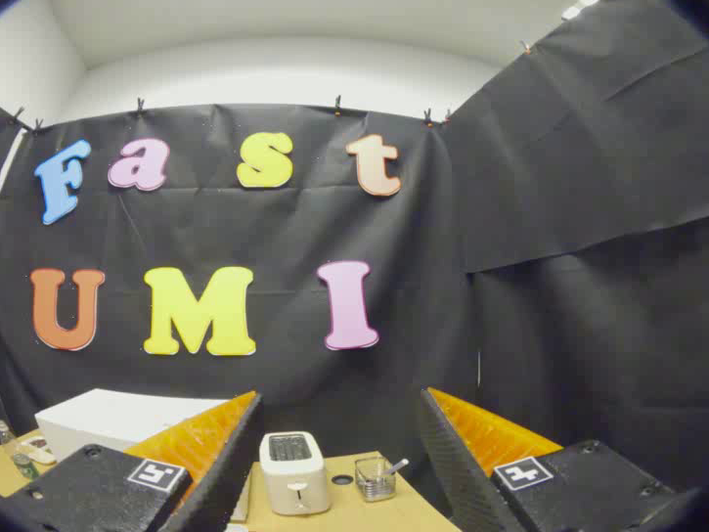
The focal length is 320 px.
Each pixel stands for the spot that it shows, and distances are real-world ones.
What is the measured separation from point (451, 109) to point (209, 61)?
4.470 ft

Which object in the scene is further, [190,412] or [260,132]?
[260,132]

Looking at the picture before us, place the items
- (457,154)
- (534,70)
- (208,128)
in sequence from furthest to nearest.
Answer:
(457,154), (208,128), (534,70)

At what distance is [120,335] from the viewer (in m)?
0.752

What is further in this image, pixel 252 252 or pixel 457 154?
pixel 457 154

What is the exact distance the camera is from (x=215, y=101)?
3.412 feet

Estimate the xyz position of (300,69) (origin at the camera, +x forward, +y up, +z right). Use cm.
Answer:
(140.5, 123.0, -27.0)

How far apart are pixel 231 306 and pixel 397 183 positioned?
755 millimetres

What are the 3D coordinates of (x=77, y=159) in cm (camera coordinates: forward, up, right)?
(75.0, 45.7, -99.8)

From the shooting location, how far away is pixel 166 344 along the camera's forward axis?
802mm

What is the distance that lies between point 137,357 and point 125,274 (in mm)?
300

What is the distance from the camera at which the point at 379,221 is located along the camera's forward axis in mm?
1067

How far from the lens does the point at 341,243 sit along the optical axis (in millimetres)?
1030

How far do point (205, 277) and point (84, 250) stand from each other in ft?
1.501

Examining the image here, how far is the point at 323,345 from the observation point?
0.923 meters

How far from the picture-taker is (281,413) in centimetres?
84.6

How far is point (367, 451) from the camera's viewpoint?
880 mm
